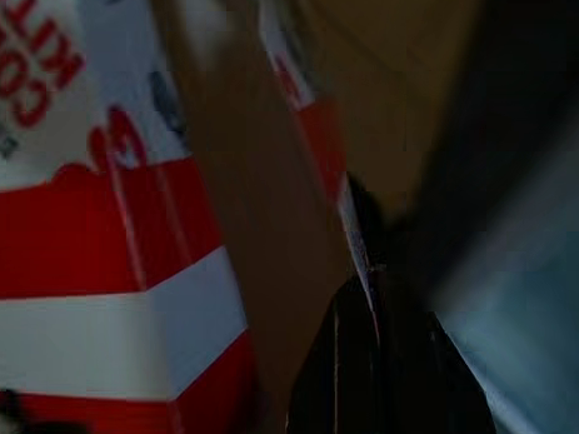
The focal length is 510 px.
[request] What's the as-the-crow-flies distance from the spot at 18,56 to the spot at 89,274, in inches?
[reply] Roughly 1.5 in
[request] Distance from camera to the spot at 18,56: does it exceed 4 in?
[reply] Nope
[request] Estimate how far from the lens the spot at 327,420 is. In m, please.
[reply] Roughly 0.070 m
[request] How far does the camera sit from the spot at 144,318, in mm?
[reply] Roughly 90 mm
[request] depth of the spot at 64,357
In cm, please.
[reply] Roughly 9.6 cm
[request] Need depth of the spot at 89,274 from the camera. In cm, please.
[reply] Roughly 8.9 cm
